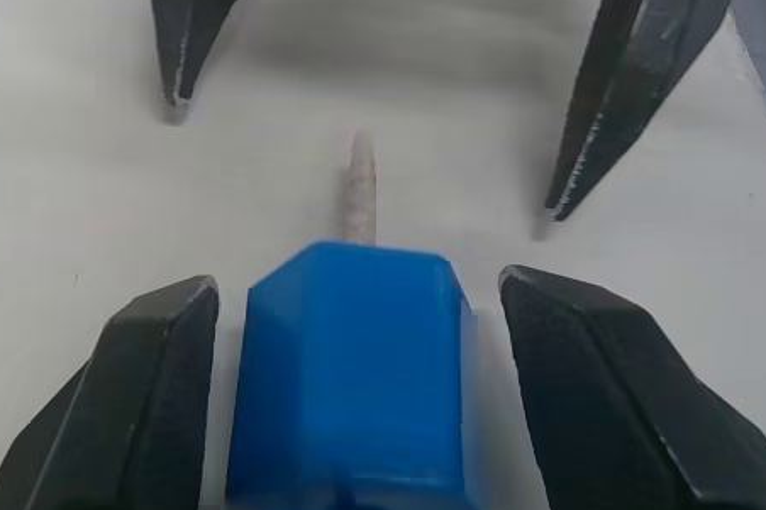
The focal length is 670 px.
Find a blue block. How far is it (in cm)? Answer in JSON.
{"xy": [356, 402], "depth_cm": 7.6}
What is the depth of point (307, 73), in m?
0.142
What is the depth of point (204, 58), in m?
0.131
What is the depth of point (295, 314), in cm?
8.3
